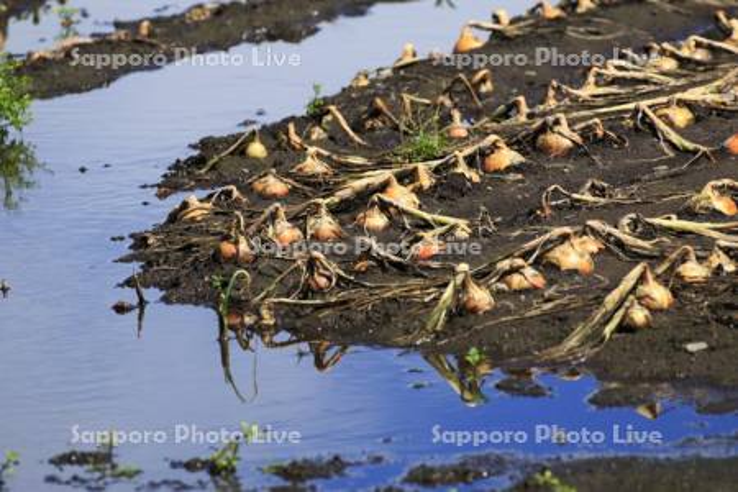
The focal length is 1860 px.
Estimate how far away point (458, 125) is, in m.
13.070
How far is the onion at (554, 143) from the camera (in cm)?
1235.2
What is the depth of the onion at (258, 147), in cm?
1327.7
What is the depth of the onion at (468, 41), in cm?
1660.9
